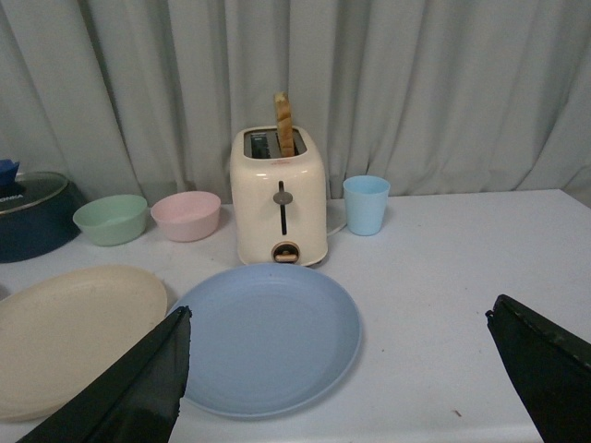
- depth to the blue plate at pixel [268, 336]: 43.2 cm.
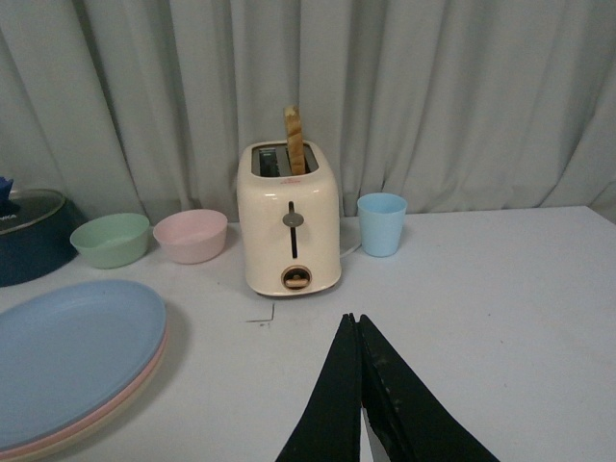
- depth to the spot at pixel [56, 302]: 50.2 cm.
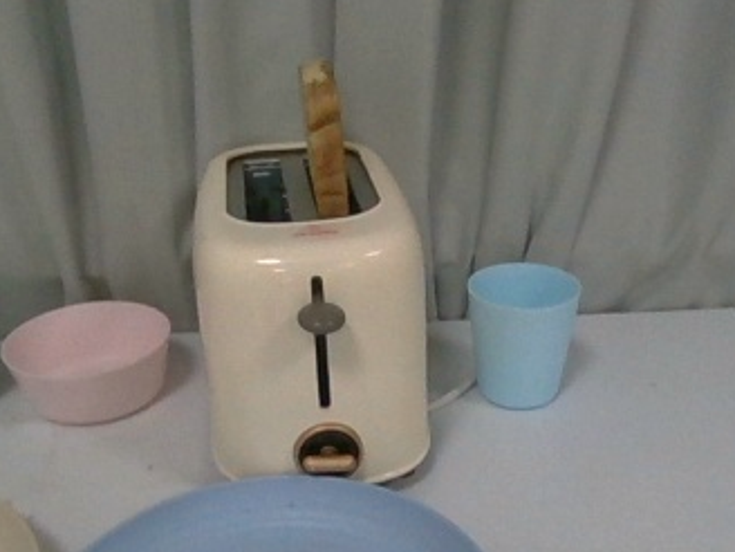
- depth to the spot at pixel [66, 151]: 64.6 cm.
